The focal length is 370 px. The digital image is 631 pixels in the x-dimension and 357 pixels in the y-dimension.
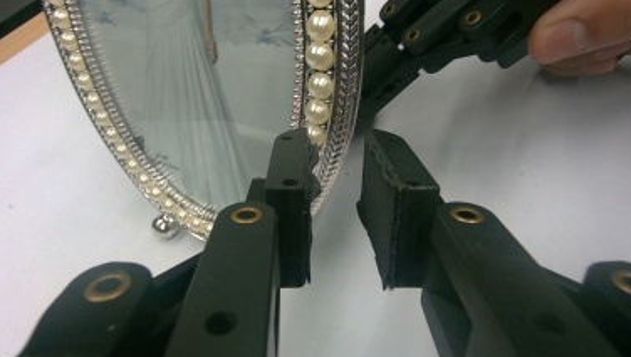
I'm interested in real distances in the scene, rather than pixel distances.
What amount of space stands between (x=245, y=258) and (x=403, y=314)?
10.1 cm

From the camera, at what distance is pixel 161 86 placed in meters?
0.139

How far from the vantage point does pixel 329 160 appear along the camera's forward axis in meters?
0.102

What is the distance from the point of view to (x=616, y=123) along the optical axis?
18.2cm

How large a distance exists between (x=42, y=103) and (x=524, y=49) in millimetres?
309

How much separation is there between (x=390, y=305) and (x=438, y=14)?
0.371 feet

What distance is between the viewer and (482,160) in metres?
0.181

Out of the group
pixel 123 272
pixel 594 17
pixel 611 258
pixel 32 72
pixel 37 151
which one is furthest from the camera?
pixel 32 72

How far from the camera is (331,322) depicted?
0.476 ft

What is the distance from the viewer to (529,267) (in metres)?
0.060

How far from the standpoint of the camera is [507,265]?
0.200ft

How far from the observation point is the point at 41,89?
0.909 ft

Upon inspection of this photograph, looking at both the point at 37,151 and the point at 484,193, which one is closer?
the point at 484,193

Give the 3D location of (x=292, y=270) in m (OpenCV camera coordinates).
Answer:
(-0.005, 0.021, 0.082)

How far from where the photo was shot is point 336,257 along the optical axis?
162 mm

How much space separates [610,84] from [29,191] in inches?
13.23

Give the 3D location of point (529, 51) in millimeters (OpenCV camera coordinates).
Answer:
(79, -47, 133)

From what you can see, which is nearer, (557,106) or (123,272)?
(123,272)

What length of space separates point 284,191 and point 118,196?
16.0 cm

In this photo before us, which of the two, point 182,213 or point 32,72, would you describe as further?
point 32,72

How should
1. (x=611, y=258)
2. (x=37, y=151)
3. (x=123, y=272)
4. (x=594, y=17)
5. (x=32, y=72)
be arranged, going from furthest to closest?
(x=32, y=72) > (x=37, y=151) > (x=611, y=258) > (x=594, y=17) > (x=123, y=272)

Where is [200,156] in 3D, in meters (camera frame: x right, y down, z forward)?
(-0.046, -0.009, 0.145)

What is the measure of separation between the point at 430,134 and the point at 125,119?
14.9 cm
